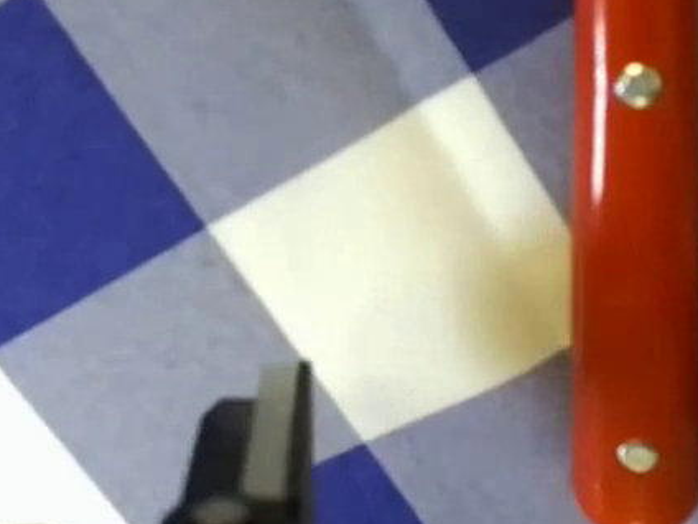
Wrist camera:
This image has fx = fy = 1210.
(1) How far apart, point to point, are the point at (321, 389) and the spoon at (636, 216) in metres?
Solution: 0.058 m
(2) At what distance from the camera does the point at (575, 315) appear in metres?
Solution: 0.166 m
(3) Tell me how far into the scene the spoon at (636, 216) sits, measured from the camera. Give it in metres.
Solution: 0.154 m
